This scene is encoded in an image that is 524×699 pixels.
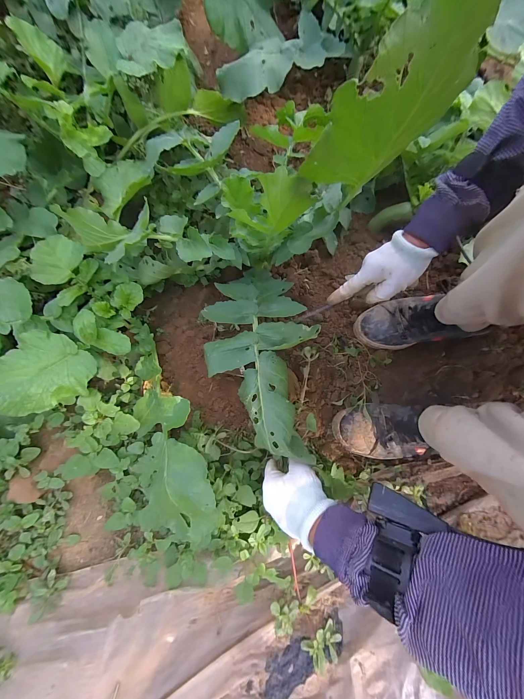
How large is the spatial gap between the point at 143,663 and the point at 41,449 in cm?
33.8

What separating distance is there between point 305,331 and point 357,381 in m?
0.146

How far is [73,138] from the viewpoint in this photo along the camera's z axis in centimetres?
40.5

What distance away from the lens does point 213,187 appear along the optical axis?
16.12 inches

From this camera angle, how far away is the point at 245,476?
16.04 inches

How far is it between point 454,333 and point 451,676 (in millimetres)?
378

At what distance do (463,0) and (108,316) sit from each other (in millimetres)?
482

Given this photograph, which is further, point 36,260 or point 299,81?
point 299,81

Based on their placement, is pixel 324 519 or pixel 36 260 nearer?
pixel 324 519

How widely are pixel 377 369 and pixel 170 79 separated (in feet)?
1.989

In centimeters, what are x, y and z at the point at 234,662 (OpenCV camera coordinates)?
(-3.5, 39.8, 32.7)

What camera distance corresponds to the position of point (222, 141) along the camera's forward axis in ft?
1.315

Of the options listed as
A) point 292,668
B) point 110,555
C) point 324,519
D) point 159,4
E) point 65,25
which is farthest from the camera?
point 159,4

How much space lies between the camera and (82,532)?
0.413m

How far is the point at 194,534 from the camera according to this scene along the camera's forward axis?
338 millimetres

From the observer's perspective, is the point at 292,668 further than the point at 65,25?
No

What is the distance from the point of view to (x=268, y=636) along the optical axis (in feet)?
1.095

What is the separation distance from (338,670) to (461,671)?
0.776 feet

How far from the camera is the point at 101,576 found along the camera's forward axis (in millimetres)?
371

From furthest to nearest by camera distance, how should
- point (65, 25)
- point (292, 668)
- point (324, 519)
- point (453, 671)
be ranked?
point (65, 25) > point (292, 668) > point (324, 519) > point (453, 671)

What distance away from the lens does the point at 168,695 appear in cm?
30.9

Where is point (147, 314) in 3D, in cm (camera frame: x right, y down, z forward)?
(-23.0, -7.0, 51.3)

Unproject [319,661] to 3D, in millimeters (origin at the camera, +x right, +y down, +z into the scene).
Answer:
(72, 391, 322)
